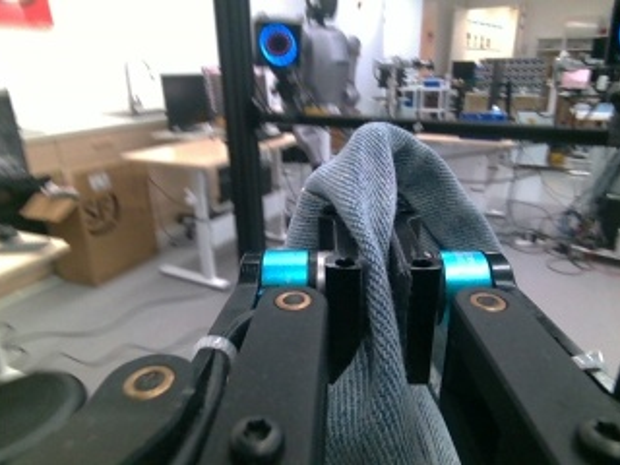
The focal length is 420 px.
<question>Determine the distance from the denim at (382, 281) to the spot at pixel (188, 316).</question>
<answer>about 216.4 cm</answer>
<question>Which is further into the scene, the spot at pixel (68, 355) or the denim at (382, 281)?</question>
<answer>the spot at pixel (68, 355)</answer>
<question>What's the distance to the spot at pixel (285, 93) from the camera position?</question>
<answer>about 122.4 cm</answer>
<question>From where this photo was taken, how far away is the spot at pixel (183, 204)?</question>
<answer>about 326.8 cm</answer>
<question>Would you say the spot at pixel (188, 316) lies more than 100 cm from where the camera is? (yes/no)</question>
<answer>yes</answer>
